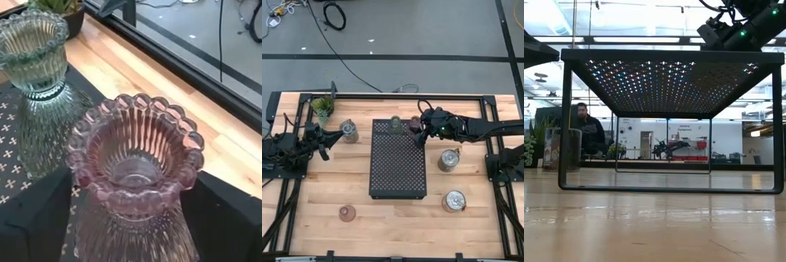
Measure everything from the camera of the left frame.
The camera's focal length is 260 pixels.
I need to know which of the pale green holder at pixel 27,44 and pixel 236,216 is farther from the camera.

The pale green holder at pixel 27,44

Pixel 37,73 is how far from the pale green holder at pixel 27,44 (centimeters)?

1.4 cm

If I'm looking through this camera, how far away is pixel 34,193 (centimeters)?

7.4 cm

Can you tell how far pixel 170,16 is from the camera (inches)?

84.0 in

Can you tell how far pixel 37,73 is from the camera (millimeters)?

102 mm

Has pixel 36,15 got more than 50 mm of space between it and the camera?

Yep

